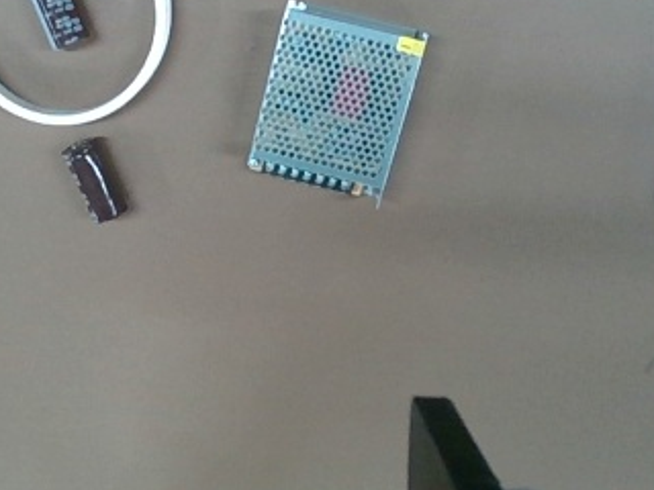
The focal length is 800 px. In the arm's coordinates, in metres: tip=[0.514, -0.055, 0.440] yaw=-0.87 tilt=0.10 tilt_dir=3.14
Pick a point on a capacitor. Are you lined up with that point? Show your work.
Capacitor: pixel (95, 182)
Where the gripper would land: (251, 125)
Gap right in the picture ≈ -0.117 m
Gap up in the picture ≈ -0.040 m
Picture right, in the arm's axes = (cos(yaw), sin(yaw)) = (cos(-0.87), sin(-0.87)) = (0.645, -0.764)
Picture up, in the arm's axes = (-sin(yaw), cos(yaw)) = (0.764, 0.645)
Move = gap right × picture right + gap up × picture up = -0.117 × (0.645, -0.764) + (-0.040) × (0.764, 0.645) = (-0.106, 0.064) m
New position = tip + move = (0.514, -0.055) + (-0.106, 0.064) = (0.408, 0.009) m
Length of the move = √((-0.106)² + 0.064²) = 0.124 m
Lined up (within 0.02 m)? 0.124 ≥ 0.02, so no
